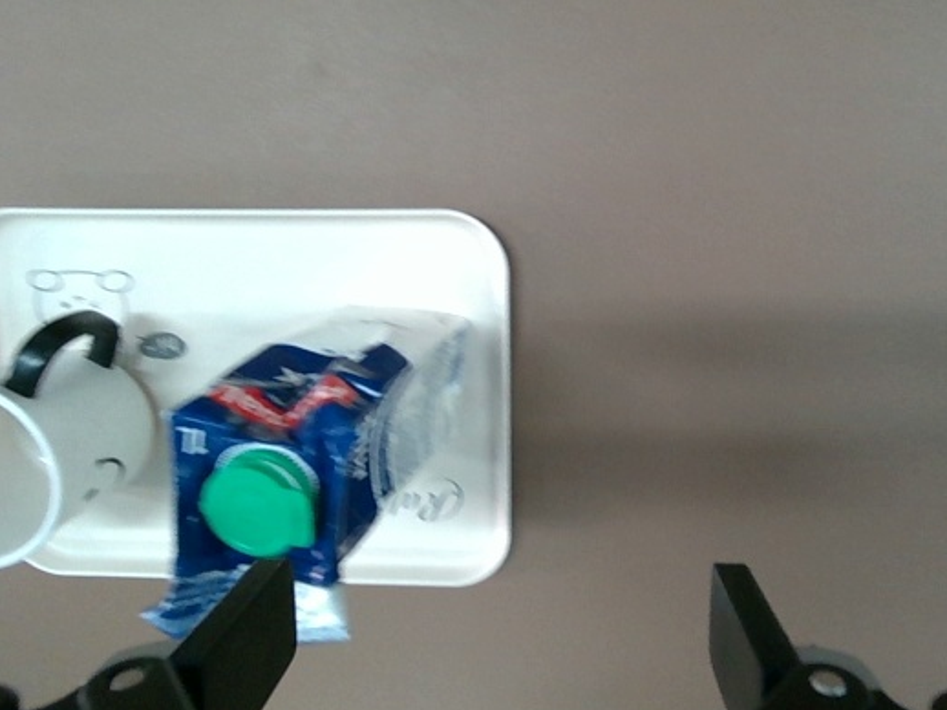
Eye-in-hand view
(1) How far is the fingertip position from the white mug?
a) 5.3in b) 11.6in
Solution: b)
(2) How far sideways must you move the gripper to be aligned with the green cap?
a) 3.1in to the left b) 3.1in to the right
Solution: a)
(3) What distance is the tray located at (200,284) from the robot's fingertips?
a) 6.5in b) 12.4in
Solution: b)
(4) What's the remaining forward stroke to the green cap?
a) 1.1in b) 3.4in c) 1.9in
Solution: c)
